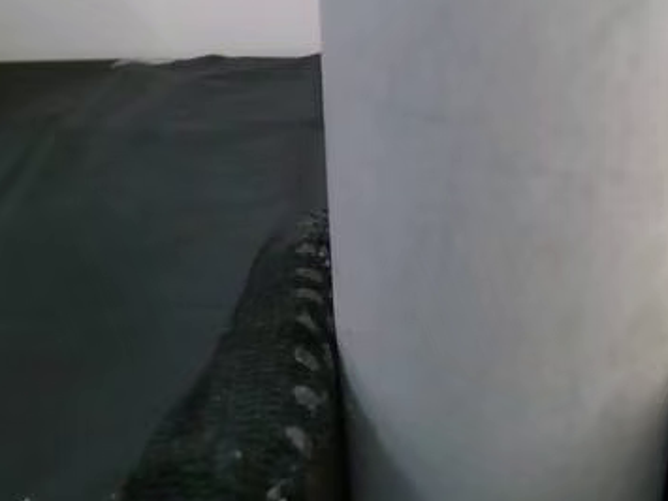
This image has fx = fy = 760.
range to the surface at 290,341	6.6 cm
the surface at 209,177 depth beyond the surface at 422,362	39.2 cm
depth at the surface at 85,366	32.5 cm
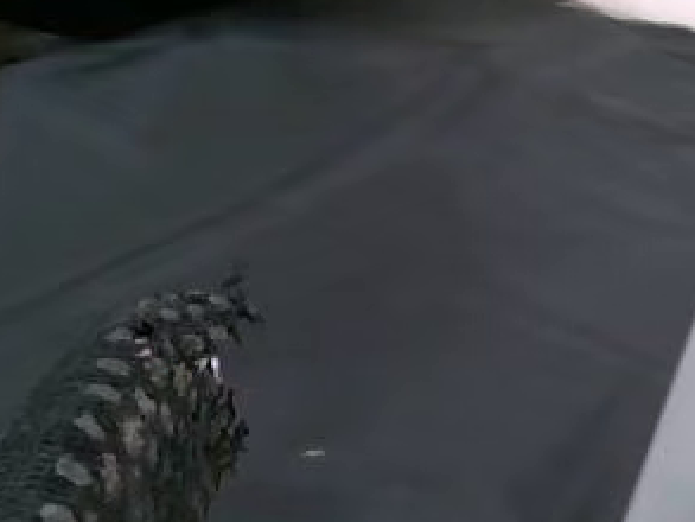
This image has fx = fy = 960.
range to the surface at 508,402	34.1 cm
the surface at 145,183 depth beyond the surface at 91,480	37.2 cm
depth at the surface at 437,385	34.6 cm
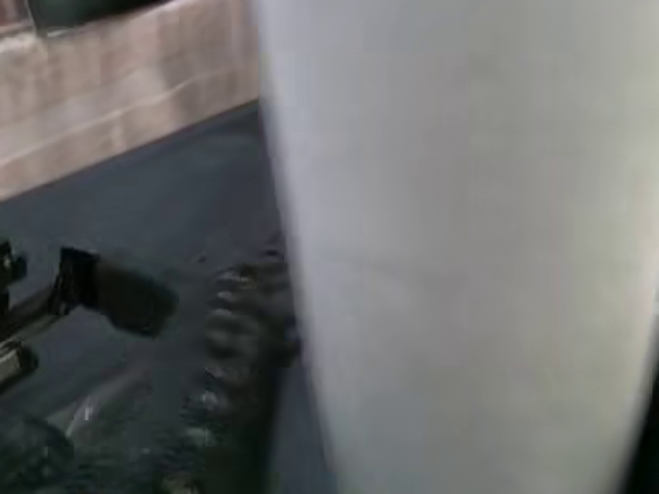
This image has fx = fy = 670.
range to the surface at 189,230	42.4 cm
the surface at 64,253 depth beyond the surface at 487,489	18.3 cm
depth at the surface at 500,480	6.2 cm
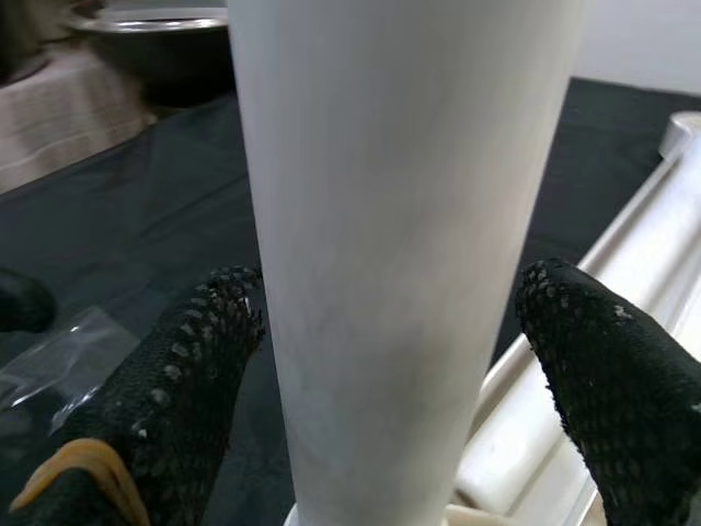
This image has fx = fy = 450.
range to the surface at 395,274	6.4 cm
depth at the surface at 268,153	6.4 cm
